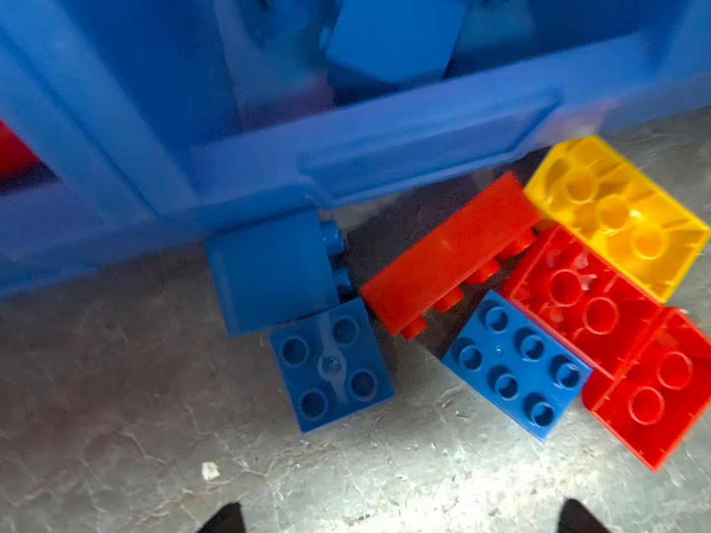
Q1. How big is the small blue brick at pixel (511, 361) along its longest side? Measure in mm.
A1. 48 millimetres.

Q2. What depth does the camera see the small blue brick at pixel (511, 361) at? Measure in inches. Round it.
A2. 6 inches.

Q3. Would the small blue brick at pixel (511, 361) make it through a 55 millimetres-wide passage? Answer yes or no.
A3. Yes.

